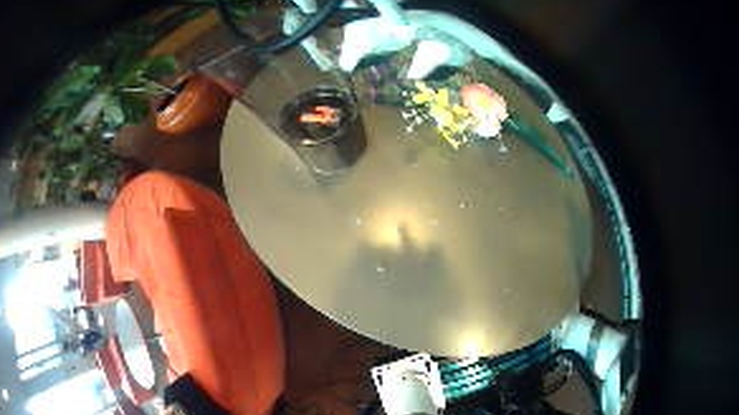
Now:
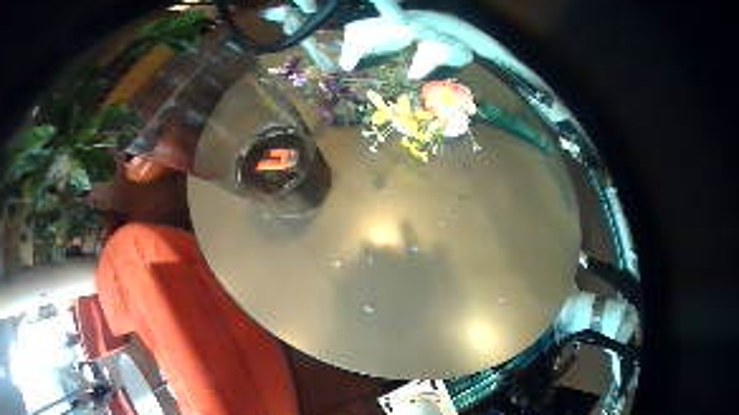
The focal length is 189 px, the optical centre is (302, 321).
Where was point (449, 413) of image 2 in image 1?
[437, 398]
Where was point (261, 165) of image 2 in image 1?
[306, 117]
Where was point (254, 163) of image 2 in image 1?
[299, 113]
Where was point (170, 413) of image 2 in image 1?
[159, 367]
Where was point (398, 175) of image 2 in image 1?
[429, 156]
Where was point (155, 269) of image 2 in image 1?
[170, 215]
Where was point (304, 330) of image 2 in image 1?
[314, 282]
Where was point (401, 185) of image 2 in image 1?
[430, 165]
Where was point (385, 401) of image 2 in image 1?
[378, 373]
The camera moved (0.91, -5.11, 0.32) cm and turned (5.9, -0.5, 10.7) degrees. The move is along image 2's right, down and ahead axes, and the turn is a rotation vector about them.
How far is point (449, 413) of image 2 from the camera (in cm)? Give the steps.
Same point in image 1: (437, 398)
Lens distortion: too large to triangulate
Estimated depth ≈ 31.3 cm
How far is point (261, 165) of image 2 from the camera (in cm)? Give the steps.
Same point in image 1: (306, 117)
Lens distortion: too large to triangulate
Estimated depth ≈ 16.2 cm
